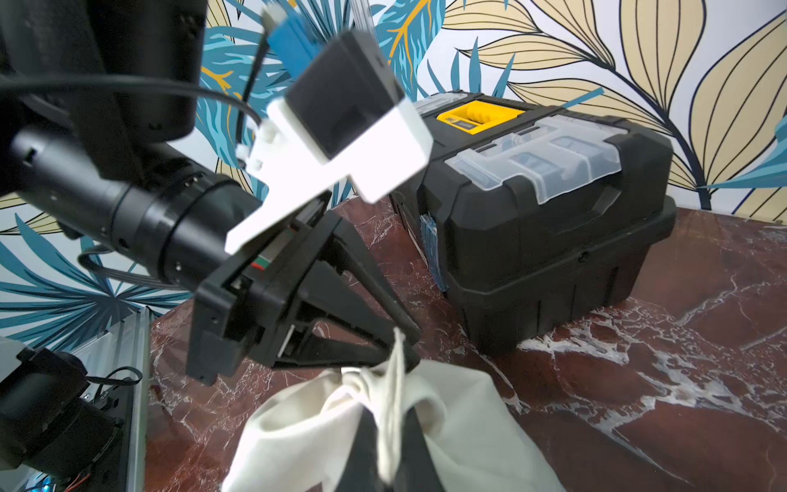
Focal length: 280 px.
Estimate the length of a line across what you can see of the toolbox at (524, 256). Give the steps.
Actual size ≈ 24.9 cm
Opposite edges: (510, 350), (549, 106)
Size in the image = sqrt((549 - 510)^2 + (350 - 106)^2) = 247 px
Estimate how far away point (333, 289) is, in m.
0.128
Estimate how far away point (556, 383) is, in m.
0.268
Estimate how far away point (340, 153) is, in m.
0.094
